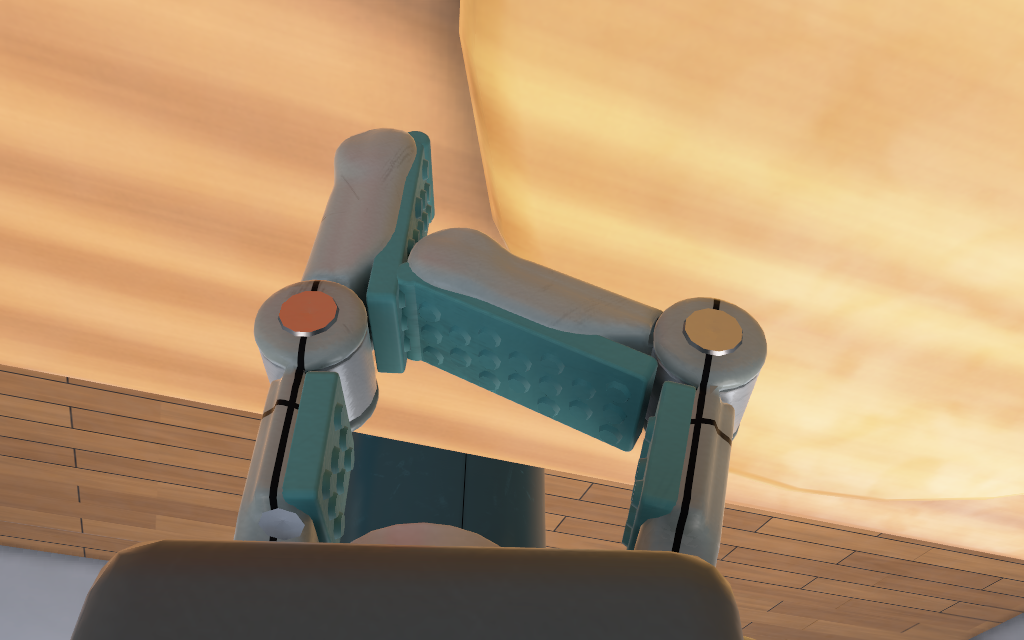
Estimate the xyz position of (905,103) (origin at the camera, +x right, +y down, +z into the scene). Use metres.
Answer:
(0.093, -0.051, 0.197)

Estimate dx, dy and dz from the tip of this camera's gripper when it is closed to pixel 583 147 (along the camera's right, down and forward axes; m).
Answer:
(0.022, -0.029, 0.088)

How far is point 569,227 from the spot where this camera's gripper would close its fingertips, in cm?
11.1

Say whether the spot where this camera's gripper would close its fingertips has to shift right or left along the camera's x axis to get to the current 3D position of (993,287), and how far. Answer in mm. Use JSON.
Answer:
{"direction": "right", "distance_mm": 145}

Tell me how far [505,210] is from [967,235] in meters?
0.126

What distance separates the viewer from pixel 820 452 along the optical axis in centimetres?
31.0

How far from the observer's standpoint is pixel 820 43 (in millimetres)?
185

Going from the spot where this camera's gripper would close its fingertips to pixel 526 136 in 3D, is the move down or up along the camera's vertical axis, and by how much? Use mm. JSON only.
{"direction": "up", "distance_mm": 31}

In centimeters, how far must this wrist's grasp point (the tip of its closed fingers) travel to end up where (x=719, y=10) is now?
9.4

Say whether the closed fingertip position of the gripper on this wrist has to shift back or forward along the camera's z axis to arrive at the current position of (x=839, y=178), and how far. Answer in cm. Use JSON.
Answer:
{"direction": "forward", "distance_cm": 9.4}

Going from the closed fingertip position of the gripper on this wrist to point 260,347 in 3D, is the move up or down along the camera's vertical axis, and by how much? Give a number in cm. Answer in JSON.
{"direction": "down", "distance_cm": 1.7}

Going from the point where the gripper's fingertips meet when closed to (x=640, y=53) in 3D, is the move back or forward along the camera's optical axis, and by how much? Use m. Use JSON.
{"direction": "forward", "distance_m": 0.068}

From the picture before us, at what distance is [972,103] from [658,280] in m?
0.090

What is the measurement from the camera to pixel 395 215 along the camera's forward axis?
108 mm

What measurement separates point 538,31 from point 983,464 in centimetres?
24.6

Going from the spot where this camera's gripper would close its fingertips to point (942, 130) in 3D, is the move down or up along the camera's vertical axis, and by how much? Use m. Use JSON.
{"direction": "up", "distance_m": 0.032}

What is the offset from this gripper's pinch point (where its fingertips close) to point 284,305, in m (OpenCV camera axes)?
(-0.022, 0.012, -0.024)

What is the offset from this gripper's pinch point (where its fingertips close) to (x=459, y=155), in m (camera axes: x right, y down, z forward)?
(-0.012, -0.039, 0.146)

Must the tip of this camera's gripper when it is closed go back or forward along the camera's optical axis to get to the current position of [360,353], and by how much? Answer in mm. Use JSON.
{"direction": "back", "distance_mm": 23}

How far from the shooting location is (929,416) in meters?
0.292
